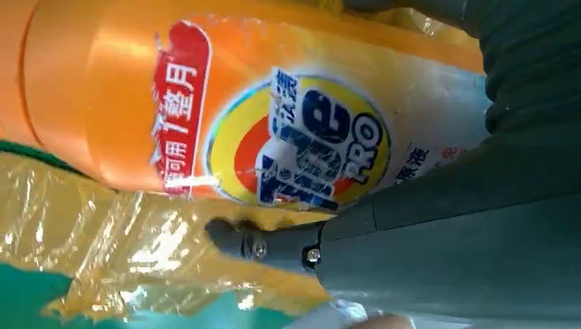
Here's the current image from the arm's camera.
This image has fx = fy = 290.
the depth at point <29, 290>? Roughly 0.303 m from the viewpoint.
